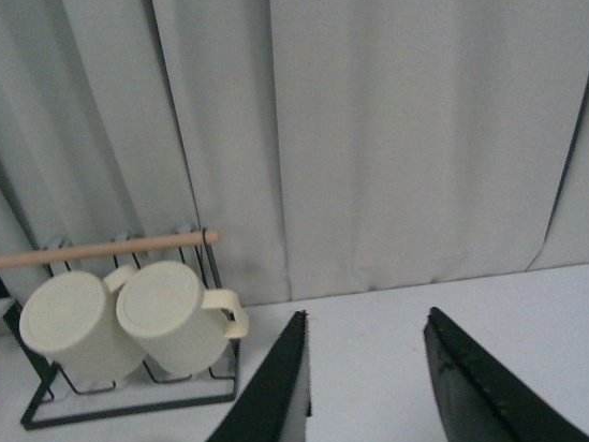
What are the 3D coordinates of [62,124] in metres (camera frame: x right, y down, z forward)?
(-0.213, -0.088, 0.399)

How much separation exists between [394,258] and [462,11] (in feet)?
0.898

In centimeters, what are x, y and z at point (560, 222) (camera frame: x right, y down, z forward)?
(31.3, 0.2, 48.7)

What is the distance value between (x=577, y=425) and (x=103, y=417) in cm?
46.8

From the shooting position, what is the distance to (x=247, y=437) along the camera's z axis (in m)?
0.063

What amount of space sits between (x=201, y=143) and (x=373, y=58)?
0.564 ft

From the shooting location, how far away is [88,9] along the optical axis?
1.101 ft

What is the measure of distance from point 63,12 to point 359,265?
383 millimetres

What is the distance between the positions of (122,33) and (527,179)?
0.412m

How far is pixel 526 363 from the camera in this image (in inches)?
16.98

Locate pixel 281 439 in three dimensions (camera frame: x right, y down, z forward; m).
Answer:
(-0.002, 0.035, 0.067)

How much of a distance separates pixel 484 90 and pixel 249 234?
0.897 ft

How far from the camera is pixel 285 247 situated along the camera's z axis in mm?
489

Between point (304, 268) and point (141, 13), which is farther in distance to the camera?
point (304, 268)

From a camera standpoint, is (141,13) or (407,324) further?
(407,324)

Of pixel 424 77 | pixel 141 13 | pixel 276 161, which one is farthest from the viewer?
pixel 276 161

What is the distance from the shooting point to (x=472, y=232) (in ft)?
1.602

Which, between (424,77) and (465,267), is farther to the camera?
(465,267)

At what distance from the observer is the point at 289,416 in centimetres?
7.3

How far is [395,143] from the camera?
406 mm

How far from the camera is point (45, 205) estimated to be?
0.454 metres

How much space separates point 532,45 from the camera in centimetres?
36.0

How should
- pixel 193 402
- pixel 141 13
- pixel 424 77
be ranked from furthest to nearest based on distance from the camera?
pixel 193 402 > pixel 424 77 > pixel 141 13
